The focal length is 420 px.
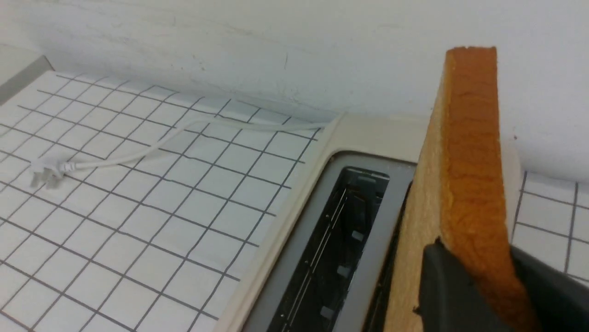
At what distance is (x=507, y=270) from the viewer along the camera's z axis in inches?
3.65

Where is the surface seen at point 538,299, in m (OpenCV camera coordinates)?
(0.047, 0.025, 0.083)

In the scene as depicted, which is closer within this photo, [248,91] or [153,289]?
[153,289]

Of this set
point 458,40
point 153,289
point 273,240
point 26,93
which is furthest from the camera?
point 26,93

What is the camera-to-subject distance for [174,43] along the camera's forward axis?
0.560m

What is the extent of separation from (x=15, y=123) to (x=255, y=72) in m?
0.408

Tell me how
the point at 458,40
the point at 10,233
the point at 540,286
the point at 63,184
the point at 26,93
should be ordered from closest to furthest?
the point at 540,286
the point at 458,40
the point at 10,233
the point at 63,184
the point at 26,93

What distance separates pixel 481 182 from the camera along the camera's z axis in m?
0.105

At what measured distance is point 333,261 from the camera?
26.5 centimetres

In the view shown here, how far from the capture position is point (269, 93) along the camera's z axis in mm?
543

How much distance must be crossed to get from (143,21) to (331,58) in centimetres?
27.3

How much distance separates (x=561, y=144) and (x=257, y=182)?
0.315 metres

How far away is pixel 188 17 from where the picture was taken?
0.513 m

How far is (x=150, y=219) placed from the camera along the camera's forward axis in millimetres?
475

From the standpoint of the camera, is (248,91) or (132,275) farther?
(248,91)

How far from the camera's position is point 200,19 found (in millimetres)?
507

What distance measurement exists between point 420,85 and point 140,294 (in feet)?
1.150

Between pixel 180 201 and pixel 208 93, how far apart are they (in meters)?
0.189

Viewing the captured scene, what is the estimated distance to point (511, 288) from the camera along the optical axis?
90 mm

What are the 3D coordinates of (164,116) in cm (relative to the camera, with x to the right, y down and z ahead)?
(-20.1, -8.3, 60.6)

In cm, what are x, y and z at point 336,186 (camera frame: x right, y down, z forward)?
(2.1, 0.8, 26.5)

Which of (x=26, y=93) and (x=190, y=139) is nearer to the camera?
(x=190, y=139)

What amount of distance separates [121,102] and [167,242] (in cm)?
30.4
